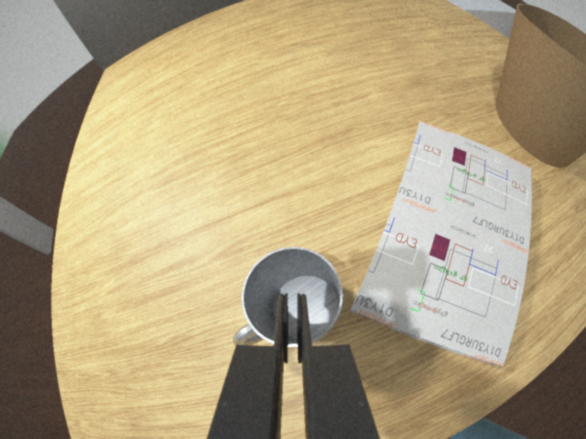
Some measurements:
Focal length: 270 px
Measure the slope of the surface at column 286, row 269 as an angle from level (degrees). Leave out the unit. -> 89
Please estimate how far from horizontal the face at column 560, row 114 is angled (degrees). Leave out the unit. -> 84
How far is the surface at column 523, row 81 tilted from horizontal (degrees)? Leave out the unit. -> 83
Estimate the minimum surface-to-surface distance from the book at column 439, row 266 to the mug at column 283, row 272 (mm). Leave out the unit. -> 8
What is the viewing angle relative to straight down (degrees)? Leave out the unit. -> 27
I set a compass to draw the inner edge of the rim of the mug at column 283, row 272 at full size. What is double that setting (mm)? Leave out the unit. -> 68
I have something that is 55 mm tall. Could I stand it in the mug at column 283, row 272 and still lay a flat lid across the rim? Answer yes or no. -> Yes
